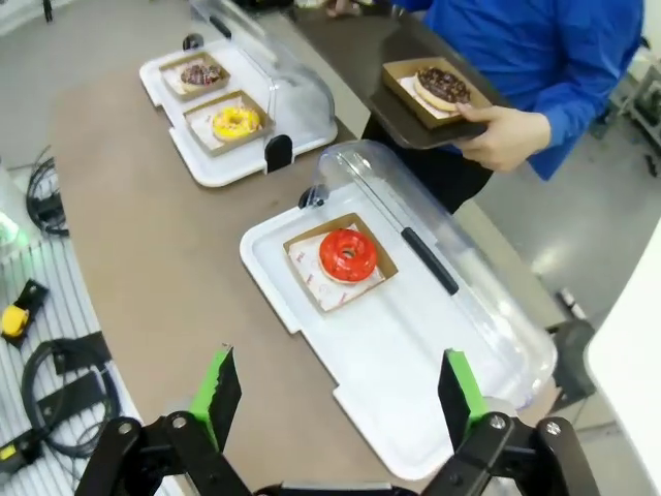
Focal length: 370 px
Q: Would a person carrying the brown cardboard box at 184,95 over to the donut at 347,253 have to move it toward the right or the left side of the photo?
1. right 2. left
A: 1. right
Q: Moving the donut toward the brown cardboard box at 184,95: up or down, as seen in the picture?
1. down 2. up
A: 2. up
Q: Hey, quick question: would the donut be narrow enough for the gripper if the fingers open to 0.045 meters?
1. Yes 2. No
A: 2. No
